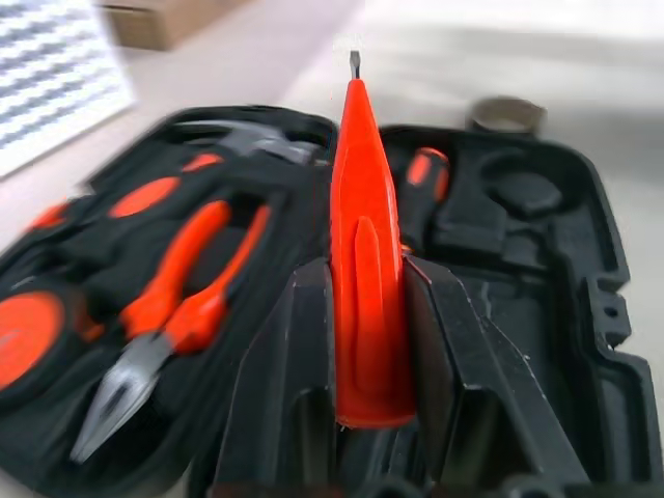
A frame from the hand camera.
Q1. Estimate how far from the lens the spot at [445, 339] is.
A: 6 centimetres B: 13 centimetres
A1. A

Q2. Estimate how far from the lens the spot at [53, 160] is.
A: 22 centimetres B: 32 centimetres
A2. B

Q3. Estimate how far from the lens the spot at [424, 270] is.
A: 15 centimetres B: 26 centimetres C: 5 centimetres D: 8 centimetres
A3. D

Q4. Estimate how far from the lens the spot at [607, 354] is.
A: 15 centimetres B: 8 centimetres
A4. A

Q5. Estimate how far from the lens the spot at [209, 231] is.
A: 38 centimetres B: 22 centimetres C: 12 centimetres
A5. B

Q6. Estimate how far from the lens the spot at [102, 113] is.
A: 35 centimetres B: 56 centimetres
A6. A

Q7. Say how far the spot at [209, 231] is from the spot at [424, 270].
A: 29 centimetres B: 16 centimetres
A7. B

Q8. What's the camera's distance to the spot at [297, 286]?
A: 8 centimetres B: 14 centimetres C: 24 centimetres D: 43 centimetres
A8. A

